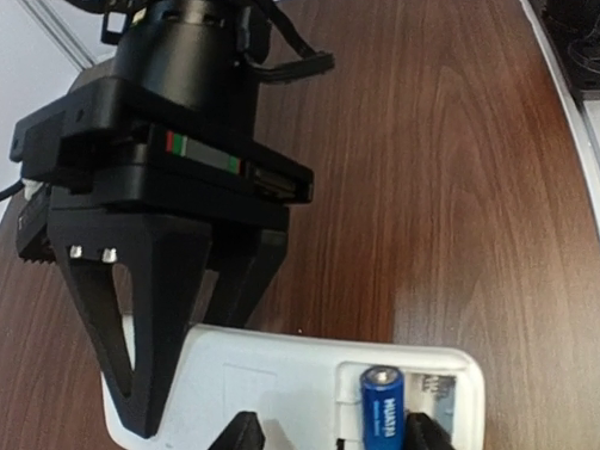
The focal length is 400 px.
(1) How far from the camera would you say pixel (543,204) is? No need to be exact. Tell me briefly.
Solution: Measured from the camera, pixel (543,204) is 9 inches away.
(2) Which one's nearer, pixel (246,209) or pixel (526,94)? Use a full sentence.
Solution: Of the two, pixel (246,209) and pixel (526,94), the one nearest the camera is pixel (246,209).
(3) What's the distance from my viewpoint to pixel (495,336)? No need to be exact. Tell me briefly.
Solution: Looking through the camera, pixel (495,336) is about 8 inches away.
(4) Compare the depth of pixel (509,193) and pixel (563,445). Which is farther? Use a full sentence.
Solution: Between pixel (509,193) and pixel (563,445), the one lying at greater depth is pixel (509,193).
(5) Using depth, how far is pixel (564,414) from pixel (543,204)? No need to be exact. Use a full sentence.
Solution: The actual distance between pixel (564,414) and pixel (543,204) is close to 5 inches.
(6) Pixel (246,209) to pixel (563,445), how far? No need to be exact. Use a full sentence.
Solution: The vector from pixel (246,209) to pixel (563,445) has a length of 8 inches.
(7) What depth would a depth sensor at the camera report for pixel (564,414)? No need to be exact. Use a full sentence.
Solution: The distance from the camera to pixel (564,414) comes out to 7 inches.
